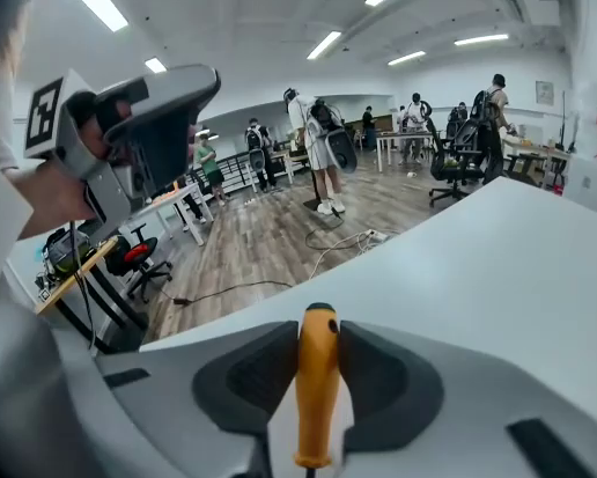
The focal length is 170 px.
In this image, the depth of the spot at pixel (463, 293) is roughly 13 cm.
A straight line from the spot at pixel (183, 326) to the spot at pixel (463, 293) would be 169 cm long.
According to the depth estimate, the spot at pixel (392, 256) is 20 cm from the camera.
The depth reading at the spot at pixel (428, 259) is 18 cm.
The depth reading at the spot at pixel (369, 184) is 273 cm.
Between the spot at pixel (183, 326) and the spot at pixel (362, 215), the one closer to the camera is the spot at pixel (183, 326).
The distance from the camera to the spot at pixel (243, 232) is 238 cm.
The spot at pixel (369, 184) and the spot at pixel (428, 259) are 292 cm apart.
